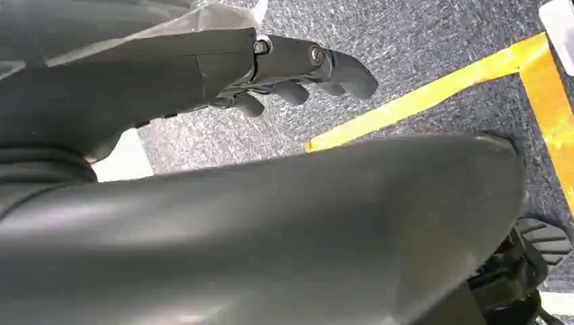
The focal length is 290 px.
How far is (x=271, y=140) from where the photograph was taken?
923 millimetres

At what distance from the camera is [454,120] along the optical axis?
1.854 feet

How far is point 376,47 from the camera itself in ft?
2.046

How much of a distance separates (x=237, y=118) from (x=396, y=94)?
0.557 m

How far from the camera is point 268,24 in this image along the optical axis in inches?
31.42

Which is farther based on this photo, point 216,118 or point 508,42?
point 216,118

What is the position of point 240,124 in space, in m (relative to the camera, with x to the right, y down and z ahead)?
(-0.178, -0.138, 1.001)

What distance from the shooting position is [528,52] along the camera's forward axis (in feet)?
1.529

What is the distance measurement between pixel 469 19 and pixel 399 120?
0.722 ft

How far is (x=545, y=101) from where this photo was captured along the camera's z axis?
0.470m

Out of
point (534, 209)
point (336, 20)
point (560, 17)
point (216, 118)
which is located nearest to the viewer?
point (560, 17)

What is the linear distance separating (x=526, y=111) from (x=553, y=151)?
0.080 m

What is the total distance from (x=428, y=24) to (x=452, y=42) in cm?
5.7

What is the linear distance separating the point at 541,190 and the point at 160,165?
1542 mm

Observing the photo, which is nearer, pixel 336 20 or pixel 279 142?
pixel 336 20

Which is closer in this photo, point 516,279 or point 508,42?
point 516,279

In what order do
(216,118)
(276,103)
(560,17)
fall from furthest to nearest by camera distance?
(216,118) → (276,103) → (560,17)

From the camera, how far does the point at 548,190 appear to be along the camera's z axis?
505mm

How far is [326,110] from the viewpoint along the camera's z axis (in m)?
0.753

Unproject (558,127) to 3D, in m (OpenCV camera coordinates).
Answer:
(0.435, -0.060, 0.470)

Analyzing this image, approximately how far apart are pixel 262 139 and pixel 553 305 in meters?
0.798

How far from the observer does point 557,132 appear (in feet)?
1.551

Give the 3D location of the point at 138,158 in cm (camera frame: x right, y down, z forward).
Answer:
(-86.4, -3.5, 161.9)
